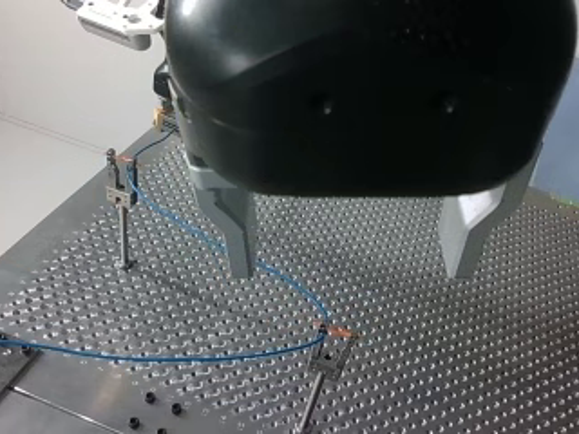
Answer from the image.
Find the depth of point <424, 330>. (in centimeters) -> ~70.6 cm
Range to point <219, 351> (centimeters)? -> ~62.9 cm
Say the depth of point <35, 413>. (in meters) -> ~0.538 m
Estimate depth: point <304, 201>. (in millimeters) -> ~873 mm
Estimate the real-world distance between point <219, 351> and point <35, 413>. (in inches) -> ~7.6 in
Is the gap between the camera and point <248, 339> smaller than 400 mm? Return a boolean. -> false
